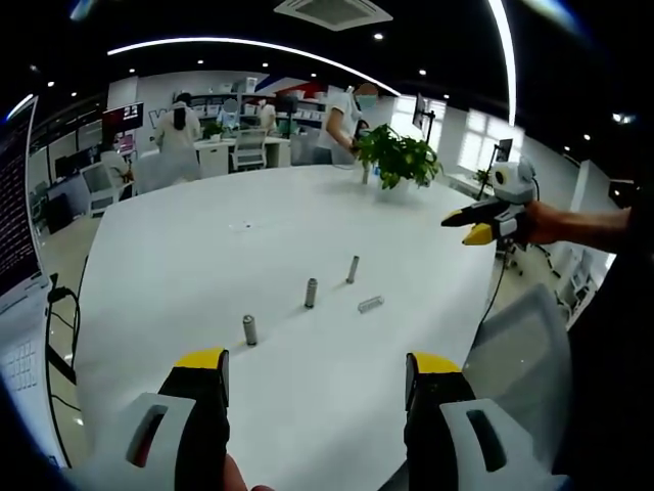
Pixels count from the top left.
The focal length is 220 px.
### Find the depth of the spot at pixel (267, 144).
I'd say 304.2 cm.

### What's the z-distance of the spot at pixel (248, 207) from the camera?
Roughly 66.6 cm.

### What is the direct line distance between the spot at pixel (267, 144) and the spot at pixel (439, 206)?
approx 292.6 cm

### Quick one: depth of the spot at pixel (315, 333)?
I'd estimate 31.1 cm.

